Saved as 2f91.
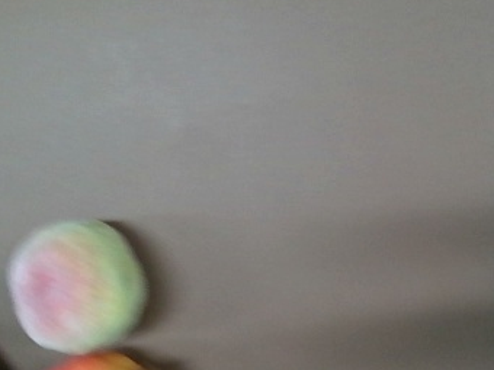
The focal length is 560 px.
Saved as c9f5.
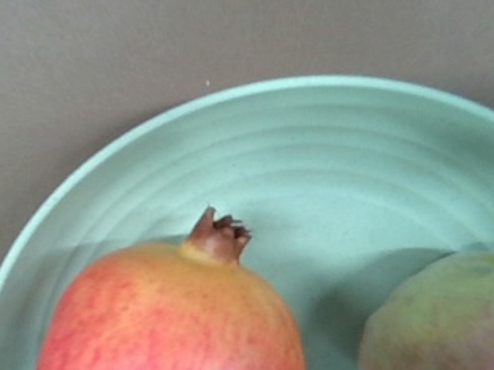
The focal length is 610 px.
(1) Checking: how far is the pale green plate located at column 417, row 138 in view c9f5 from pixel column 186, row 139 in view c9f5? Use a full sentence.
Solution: From the pale green plate located at column 417, row 138 in view c9f5 to pixel column 186, row 139 in view c9f5 it is 72 millimetres.
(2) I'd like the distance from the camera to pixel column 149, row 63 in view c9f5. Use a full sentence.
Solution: From the lens, pixel column 149, row 63 in view c9f5 is about 201 millimetres away.
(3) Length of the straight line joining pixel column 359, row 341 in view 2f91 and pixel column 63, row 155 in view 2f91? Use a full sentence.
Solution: A string stretched from pixel column 359, row 341 in view 2f91 to pixel column 63, row 155 in view 2f91 would measure 229 millimetres.
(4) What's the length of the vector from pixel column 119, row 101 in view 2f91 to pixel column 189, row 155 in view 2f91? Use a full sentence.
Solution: The straight-line distance between pixel column 119, row 101 in view 2f91 and pixel column 189, row 155 in view 2f91 is 56 millimetres.
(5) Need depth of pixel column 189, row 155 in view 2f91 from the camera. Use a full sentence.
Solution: The z-distance from the camera to pixel column 189, row 155 in view 2f91 is 366 millimetres.
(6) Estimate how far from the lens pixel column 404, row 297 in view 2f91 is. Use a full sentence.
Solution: The scene depth at pixel column 404, row 297 in view 2f91 is 344 millimetres.
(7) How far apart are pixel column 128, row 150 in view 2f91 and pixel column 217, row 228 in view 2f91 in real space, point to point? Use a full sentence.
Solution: Between pixel column 128, row 150 in view 2f91 and pixel column 217, row 228 in view 2f91, the distance is 76 millimetres.
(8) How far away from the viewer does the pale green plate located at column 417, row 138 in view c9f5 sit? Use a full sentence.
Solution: The range from the camera to the pale green plate located at column 417, row 138 in view c9f5 is 199 millimetres.
